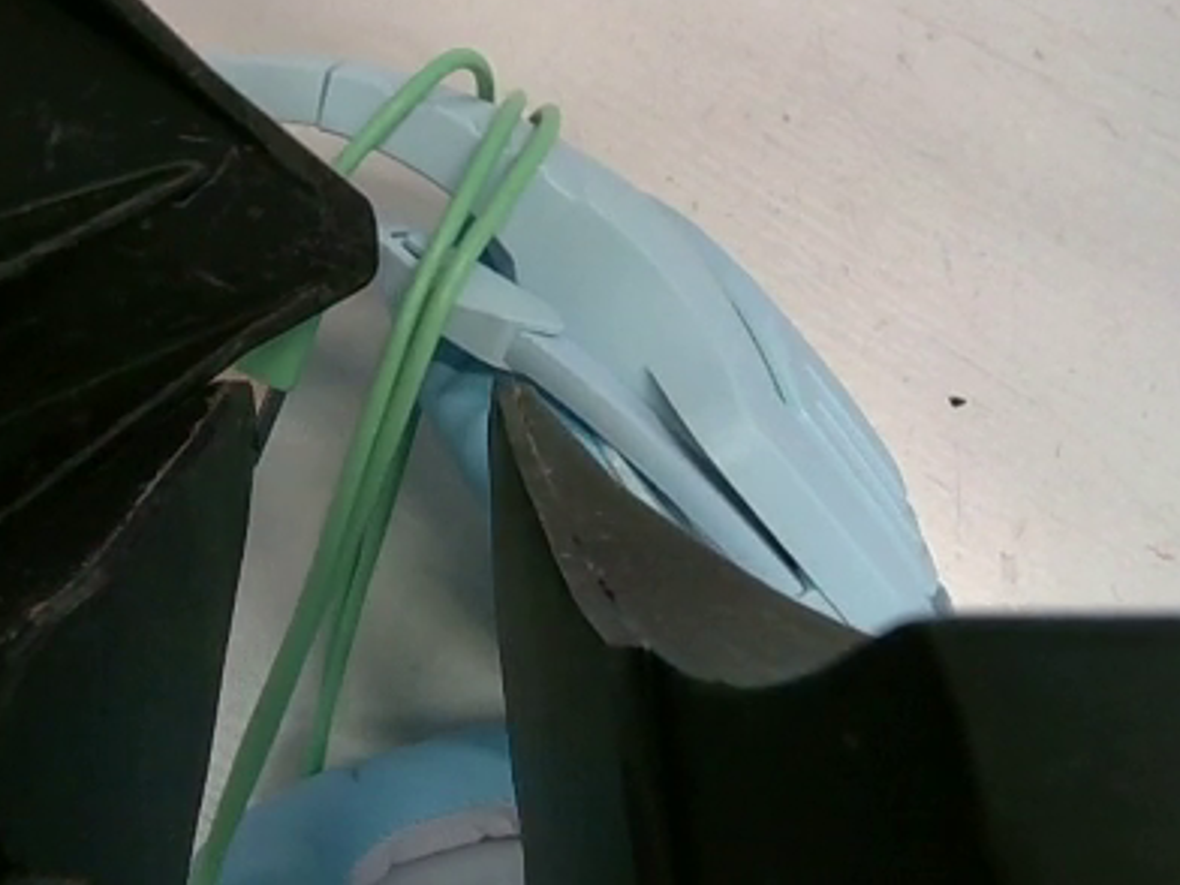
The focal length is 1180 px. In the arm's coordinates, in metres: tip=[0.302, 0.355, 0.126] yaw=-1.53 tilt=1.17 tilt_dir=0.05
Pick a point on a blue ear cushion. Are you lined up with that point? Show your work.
Blue ear cushion: pixel (344, 862)
Spot straight below the gripper: (374, 434)
Error right in the image ~ -0.007 m
Error up in the image ~ -0.065 m
Image right, in the arm's axes = (cos(yaw), sin(yaw)) = (cos(-1.53), sin(-1.53)) = (0.041, -0.999)
Image up, in the arm's axes = (-sin(yaw), cos(yaw)) = (0.999, 0.041)
Move = error right * image right + error up * image up = -0.007 * (0.041, -0.999) + (-0.065) * (0.999, 0.041) = (-0.065, 0.004) m
New position = tip + move = (0.302, 0.355) + (-0.065, 0.004) = (0.237, 0.359) m
Distance to move = sqrt((-0.065)**2 + 0.004**2) = 0.065 m
Lined up (within 0.02 m)? 0.065 >= 0.02, so no
